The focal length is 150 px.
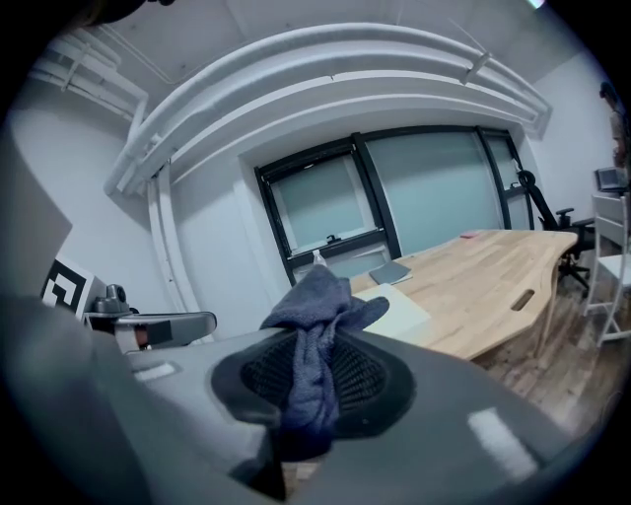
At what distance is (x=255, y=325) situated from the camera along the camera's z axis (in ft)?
3.493

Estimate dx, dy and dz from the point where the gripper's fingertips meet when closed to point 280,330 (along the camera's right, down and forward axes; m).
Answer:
(-0.016, -0.002, -0.018)

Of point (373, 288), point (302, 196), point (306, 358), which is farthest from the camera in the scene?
point (302, 196)

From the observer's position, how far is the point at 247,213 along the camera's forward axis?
95.5cm

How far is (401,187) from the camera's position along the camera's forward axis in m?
1.158

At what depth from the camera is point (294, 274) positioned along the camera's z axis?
1315 mm

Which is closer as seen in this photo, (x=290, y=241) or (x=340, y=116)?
(x=340, y=116)

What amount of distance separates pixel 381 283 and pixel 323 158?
110.2cm

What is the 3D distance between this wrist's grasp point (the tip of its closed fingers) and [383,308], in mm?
64

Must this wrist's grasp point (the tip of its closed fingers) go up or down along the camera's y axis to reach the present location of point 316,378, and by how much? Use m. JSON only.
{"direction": "down", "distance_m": 0.038}

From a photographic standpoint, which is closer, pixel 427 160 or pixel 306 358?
pixel 306 358

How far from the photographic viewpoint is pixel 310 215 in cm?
128.0

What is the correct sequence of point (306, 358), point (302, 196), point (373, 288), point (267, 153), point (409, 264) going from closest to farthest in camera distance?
point (306, 358), point (373, 288), point (409, 264), point (267, 153), point (302, 196)

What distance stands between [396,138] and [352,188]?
2.326ft

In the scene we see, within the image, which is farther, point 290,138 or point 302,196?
point 302,196

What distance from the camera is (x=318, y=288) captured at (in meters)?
0.111

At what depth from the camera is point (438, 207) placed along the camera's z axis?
1.138 meters

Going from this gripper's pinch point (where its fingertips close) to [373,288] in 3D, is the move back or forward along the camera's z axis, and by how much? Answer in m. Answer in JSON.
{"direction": "forward", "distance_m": 0.385}

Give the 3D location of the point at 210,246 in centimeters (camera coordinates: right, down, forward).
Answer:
(-83.1, -4.8, 102.8)

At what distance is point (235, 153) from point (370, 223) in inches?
48.33

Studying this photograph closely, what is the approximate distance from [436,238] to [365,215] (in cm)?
72.2

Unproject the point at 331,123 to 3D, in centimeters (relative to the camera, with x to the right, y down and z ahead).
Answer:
(11.4, -94.5, 89.2)

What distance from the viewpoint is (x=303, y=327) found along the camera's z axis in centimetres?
9.3

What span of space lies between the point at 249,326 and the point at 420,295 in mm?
1188

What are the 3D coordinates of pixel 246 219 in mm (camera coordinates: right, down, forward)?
(-477, -226, 959)

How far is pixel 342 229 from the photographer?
4.169 ft

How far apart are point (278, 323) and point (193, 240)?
54.30 inches
